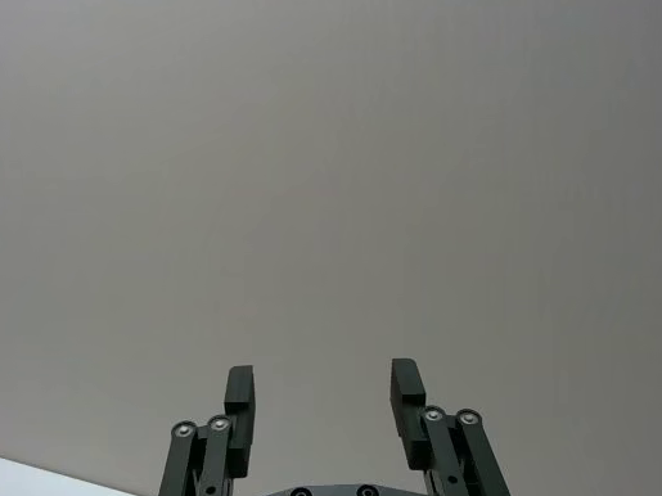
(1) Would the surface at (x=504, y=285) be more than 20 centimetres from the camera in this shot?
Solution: yes
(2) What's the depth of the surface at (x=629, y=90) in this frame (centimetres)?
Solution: approx. 29.3 centimetres
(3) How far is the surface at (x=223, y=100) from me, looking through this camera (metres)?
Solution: approx. 0.328 metres
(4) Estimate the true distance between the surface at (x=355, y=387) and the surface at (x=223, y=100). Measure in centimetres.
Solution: approx. 22.8 centimetres
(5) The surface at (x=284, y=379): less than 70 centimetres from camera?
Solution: yes
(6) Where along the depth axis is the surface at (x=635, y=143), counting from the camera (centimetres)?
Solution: approx. 30.2 centimetres
